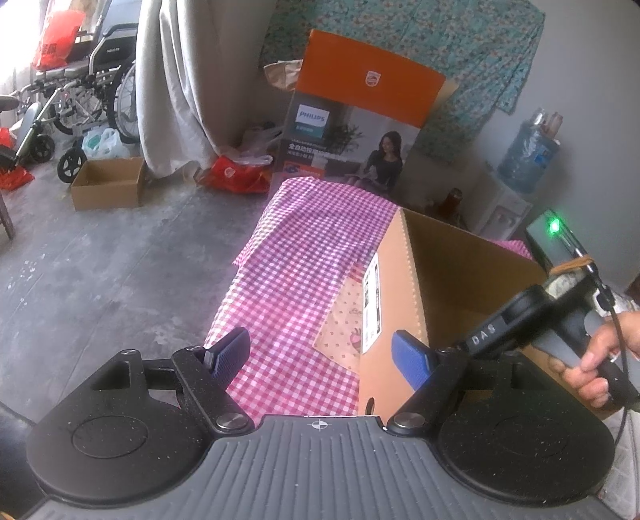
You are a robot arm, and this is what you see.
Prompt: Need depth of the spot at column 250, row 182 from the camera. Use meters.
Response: 1.129 meters.

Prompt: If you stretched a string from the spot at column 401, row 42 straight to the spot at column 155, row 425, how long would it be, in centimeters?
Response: 162.3 centimeters.

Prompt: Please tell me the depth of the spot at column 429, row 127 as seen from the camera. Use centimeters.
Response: 141.3 centimeters.

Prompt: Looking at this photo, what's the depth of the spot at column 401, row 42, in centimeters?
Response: 114.0 centimeters.

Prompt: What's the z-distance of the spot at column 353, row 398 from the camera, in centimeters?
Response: 25.4 centimeters.

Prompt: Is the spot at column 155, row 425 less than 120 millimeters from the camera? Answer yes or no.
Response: Yes.

